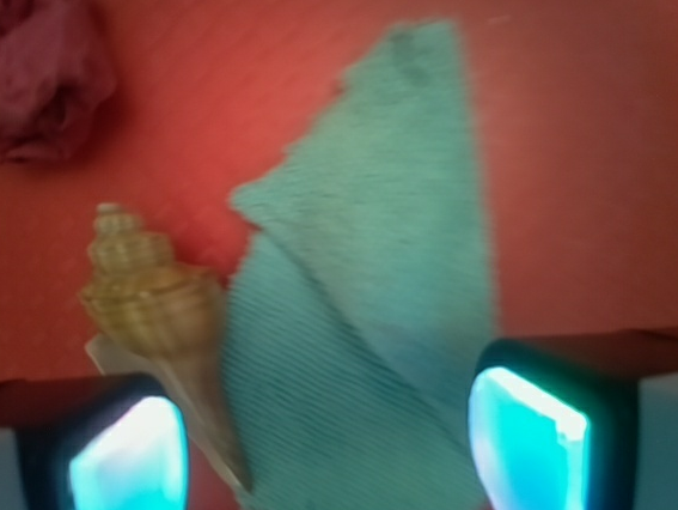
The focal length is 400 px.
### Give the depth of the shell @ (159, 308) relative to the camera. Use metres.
Approx. 0.080 metres

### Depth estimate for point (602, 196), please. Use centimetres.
Approx. 10.1 centimetres

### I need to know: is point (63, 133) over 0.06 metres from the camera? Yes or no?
Yes

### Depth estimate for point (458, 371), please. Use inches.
Approx. 3.8 inches

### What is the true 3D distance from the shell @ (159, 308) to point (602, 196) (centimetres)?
Approx. 11.2 centimetres

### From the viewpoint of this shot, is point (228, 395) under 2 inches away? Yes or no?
No

